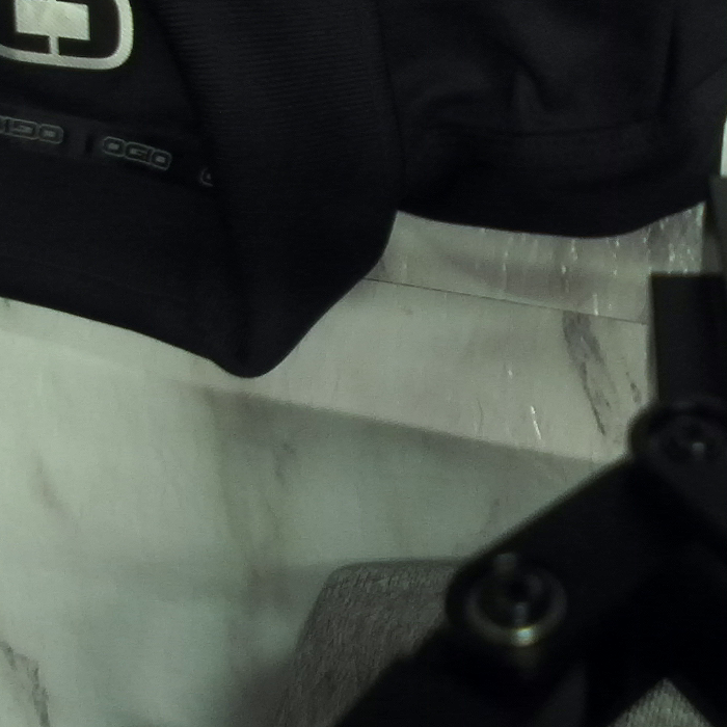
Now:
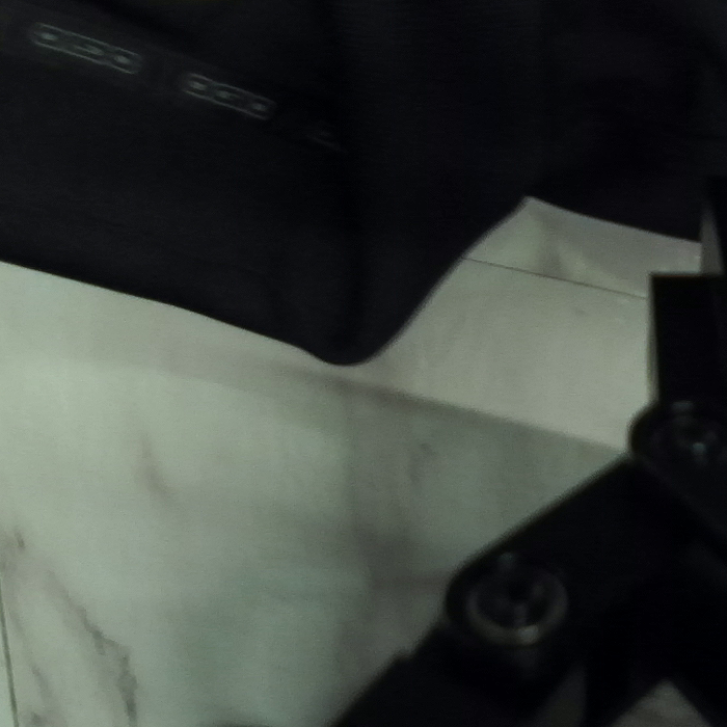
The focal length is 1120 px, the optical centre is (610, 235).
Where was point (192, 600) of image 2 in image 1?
[93, 610]
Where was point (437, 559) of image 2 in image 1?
[309, 552]
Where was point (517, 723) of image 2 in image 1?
on the gripper
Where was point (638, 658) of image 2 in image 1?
on the gripper
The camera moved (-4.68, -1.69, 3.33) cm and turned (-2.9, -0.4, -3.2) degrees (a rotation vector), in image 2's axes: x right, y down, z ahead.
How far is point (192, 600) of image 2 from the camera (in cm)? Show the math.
In image 1: (93, 610)
Lens distortion: small
Corrected for the turn = (93, 610) rotated by (2.9, 0.4, 3.2) degrees = (92, 518)
Parallax in x = 92 - 192 = -100 px
Pixels from centre = 92 - 610 = -518 px
Depth = (focal length * move right - pixels from centre * move ahead) / parallax = (1120 * (-4.68) - (-518) * 3.33) / (-100) = (-5241.6 - (-1724.94)) / (-100) = -3516.66 / (-100) = 35.2 cm
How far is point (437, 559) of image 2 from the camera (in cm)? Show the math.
In image 1: (309, 552)
Lens distortion: small
Corrected for the turn = (309, 552) rotated by (2.9, 0.4, 3.2) degrees = (306, 474)
Parallax in x = 306 - 437 = -131 px
Pixels from centre = 306 - 610 = -304 px
Depth = (focal length * move right - pixels from centre * move ahead) / parallax = (1120 * (-4.68) - (-304) * 3.33) / (-131) = (-5241.6 - (-1012.32)) / (-131) = -4229.28 / (-131) = 32.3 cm
